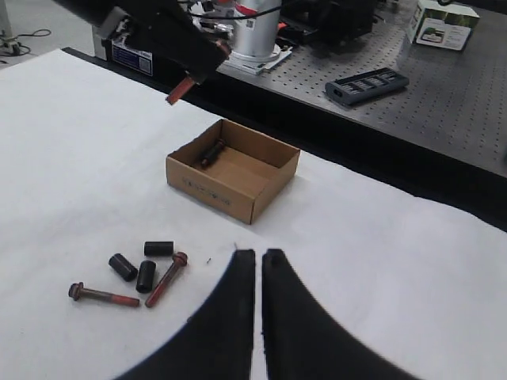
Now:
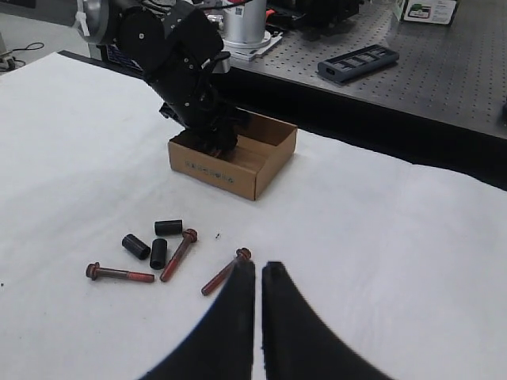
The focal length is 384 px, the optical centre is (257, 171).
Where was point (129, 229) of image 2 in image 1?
[118, 247]
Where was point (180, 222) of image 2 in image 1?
[171, 243]
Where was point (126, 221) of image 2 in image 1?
[115, 238]
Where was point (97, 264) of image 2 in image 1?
[80, 284]
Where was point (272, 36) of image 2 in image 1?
[282, 50]
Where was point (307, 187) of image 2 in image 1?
[305, 214]
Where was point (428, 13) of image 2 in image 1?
[441, 37]
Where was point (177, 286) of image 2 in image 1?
[162, 313]
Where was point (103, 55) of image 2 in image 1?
[108, 54]
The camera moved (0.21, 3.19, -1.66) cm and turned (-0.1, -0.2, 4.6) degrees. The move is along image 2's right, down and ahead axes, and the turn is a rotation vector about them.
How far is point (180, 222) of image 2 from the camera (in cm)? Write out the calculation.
Match in image 1: (171, 243)
Lens distortion: small
Corrected for the turn = (171, 243) rotated by (0.1, 0.2, -4.6) degrees = (178, 249)
Shift in y = 249 - 222 = 27 px
Pixels from centre = 249 - 171 = 78 px
Depth = (focal length · move down - pixels from centre · move ahead) / shift = (384 · 3.19 - 78 · (-1.66)) / 27 = (1224.96 - (-129.48)) / 27 = 1354.44 / 27 = 50.2 cm
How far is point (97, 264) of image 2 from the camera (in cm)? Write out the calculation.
Match in image 1: (80, 284)
Lens distortion: small
Corrected for the turn = (80, 284) rotated by (0.1, 0.2, -4.6) degrees = (91, 297)
Shift in y = 297 - 264 = 33 px
Pixels from centre = 297 - 171 = 126 px
Depth = (focal length · move down - pixels from centre · move ahead) / shift = (384 · 3.19 - 126 · (-1.66)) / 33 = (1224.96 - (-209.16)) / 33 = 1434.12 / 33 = 43.5 cm
